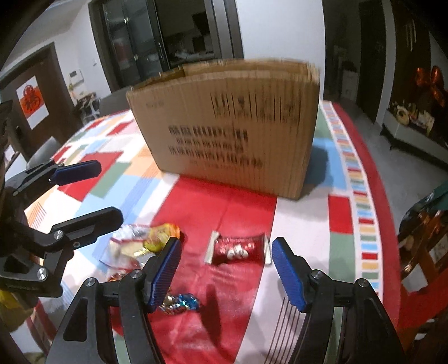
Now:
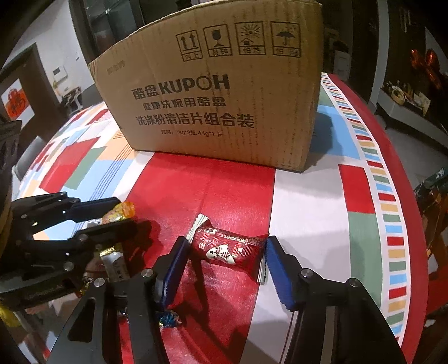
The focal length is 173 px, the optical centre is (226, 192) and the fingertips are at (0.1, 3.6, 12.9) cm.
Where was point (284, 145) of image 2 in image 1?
[284, 182]
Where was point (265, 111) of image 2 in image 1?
[271, 158]
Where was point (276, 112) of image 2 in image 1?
[279, 160]
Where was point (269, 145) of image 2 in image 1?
[273, 181]
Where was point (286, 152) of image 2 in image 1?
[285, 187]
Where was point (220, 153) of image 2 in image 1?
[235, 182]
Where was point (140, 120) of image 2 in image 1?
[172, 150]
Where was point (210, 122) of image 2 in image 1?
[231, 161]
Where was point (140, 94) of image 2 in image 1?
[175, 130]
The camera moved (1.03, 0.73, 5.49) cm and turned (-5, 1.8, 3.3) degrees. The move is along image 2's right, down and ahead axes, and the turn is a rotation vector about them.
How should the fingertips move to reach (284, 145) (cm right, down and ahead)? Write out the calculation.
Same point in image 1: (284, 182)
Lens distortion: too large to triangulate
Estimated depth ≈ 13.7 cm
Right of the camera ≈ 4.9 cm
Down from the camera ≈ -4.0 cm
Offset = (right, down, depth) − fingertips = (4.9, -4.0, 13.7) − (0.1, 3.6, 12.9) = (4.8, -7.6, 0.8) cm
Between the fingers? no
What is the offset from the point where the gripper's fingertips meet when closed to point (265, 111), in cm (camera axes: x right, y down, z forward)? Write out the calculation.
Same point in image 1: (271, 158)
Lens distortion: too large to triangulate
Estimated depth ≈ 11.6 cm
Right of the camera ≈ 2.9 cm
Down from the camera ≈ -6.1 cm
Offset = (right, down, depth) − fingertips = (2.9, -6.1, 11.6) − (0.1, 3.6, 12.9) = (2.8, -9.7, -1.3) cm
Between the fingers? no
